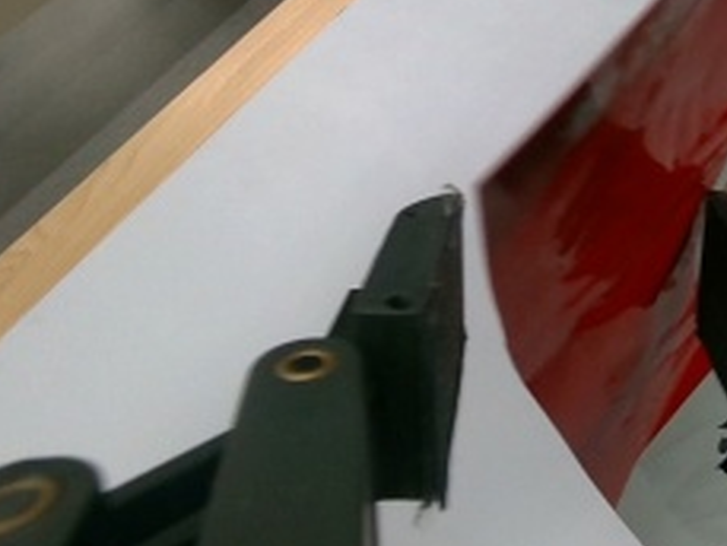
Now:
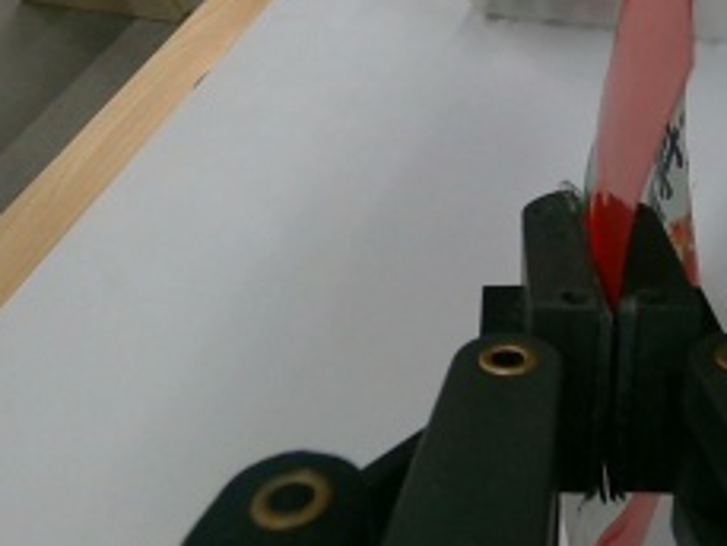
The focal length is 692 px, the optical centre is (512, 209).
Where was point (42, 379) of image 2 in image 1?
[181, 263]
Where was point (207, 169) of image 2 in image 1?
[348, 88]
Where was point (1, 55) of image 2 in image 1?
[142, 12]
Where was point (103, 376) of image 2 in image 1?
[237, 266]
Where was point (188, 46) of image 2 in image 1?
out of view
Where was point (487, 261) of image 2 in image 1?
hidden
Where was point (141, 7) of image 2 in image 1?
out of view
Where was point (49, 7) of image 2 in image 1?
out of view
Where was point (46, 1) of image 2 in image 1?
out of view
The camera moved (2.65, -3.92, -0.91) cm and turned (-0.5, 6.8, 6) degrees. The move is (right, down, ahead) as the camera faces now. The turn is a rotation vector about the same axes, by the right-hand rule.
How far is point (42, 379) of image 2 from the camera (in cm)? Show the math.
In image 1: (181, 263)
Lens distortion: small
Without the rotation = (181, 263) rotated by (0.5, -6.8, -6) degrees = (82, 301)
Disparity in y = 301 - 379 = -78 px
Pixels from centre = 301 - 209 = 92 px
Depth = (focal length * move down - pixels from centre * move ahead) / disparity = (692 * (-3.92) - 92 * (-0.91)) / (-78) = (-2712.64 - (-83.72)) / (-78) = -2628.92 / (-78) = 33.7 cm
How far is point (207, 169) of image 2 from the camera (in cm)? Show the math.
In image 1: (348, 88)
Lens distortion: small
Without the rotation = (348, 88) rotated by (0.5, -6.8, -6) degrees = (245, 100)
Disparity in y = 100 - 169 = -69 px
Pixels from centre = 100 - 209 = -109 px
Depth = (focal length * move down - pixels from centre * move ahead) / disparity = (692 * (-3.92) - (-109) * (-0.91)) / (-69) = (-2712.64 - 99.19) / (-69) = -2811.83 / (-69) = 40.8 cm
